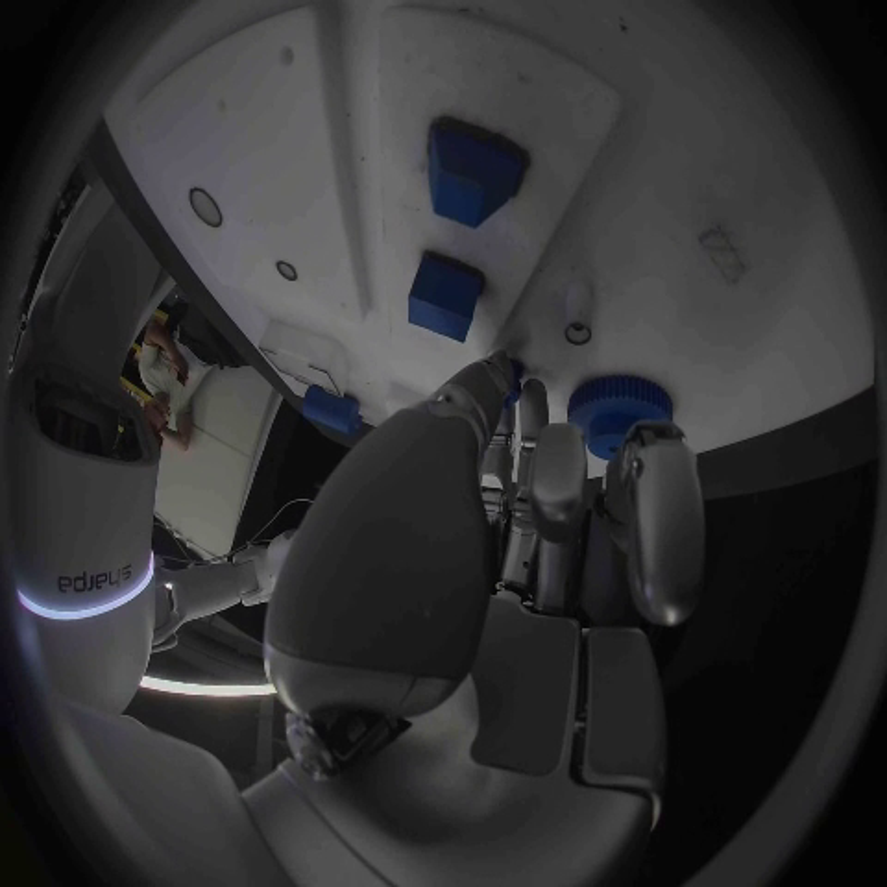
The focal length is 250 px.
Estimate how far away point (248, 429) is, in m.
1.499
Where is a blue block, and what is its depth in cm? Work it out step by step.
Position in the image: (444, 291)
Endpoints: (412, 286), (474, 306)
Size in pixels = √((474 − 412)² + (306 − 286)²) = 65 px
Actual size ≈ 2.0 cm
Distance = focal length × actual size ÷ size in pixels = 250 × 2.0 ÷ 65 = 7.7 cm
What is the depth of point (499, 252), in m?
0.069
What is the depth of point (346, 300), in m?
0.113
